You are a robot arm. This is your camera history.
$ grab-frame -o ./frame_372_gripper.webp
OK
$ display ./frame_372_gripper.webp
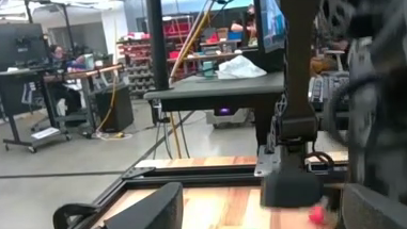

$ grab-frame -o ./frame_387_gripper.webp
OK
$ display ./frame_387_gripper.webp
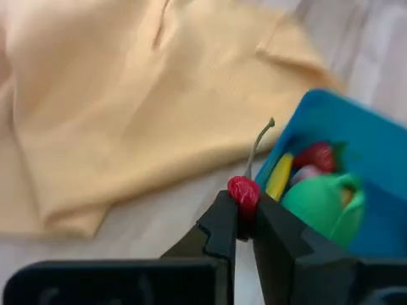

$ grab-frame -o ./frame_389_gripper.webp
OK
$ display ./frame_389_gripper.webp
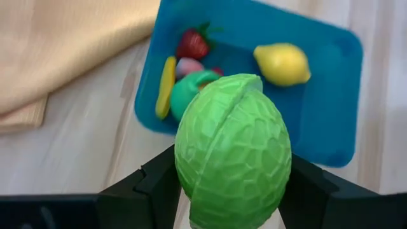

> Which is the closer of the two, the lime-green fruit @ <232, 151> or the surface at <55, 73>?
lime-green fruit @ <232, 151>
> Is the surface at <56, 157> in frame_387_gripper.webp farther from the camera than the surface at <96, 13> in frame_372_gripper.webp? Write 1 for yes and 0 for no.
0
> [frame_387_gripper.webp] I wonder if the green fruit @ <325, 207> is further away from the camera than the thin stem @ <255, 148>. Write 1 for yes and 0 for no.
0
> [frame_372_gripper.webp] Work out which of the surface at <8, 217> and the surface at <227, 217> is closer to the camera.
surface at <227, 217>
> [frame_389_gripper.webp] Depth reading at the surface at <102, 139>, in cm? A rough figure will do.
24
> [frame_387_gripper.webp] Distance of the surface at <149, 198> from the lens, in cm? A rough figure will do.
25
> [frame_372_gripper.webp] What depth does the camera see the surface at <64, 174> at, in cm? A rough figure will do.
358
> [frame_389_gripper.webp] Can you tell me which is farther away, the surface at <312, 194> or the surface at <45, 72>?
surface at <45, 72>
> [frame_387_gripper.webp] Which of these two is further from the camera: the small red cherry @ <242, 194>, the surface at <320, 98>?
surface at <320, 98>
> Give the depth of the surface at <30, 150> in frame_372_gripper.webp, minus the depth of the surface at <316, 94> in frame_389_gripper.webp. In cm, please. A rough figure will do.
438
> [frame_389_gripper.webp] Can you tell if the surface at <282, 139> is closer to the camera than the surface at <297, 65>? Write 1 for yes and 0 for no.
1
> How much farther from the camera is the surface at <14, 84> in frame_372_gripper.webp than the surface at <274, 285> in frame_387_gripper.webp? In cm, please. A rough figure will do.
464
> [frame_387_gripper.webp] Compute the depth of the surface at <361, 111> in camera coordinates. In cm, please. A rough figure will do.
22
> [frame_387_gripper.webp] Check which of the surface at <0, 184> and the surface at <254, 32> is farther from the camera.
surface at <254, 32>
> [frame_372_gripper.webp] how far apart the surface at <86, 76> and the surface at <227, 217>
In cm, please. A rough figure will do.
436
